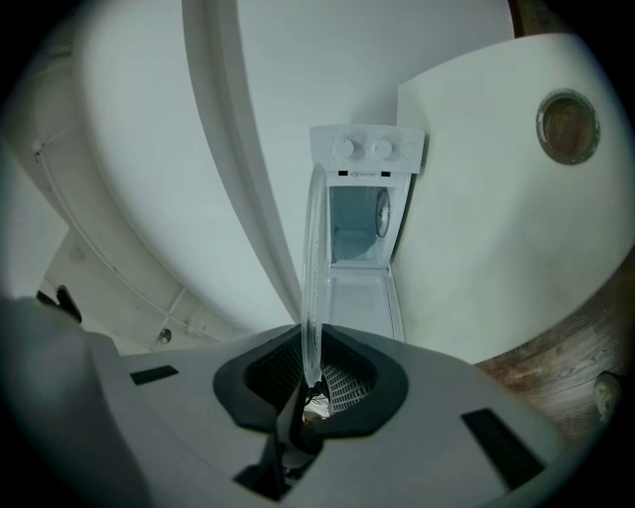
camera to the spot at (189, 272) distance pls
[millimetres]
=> Approximately 1298 millimetres.
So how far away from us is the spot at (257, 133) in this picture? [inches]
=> Approximately 21 inches.
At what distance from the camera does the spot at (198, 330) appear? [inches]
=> Approximately 74 inches.
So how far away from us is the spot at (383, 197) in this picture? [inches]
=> Approximately 19 inches.
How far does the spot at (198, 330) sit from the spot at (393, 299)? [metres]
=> Approximately 2.82 metres.
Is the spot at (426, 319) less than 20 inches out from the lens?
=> Yes.
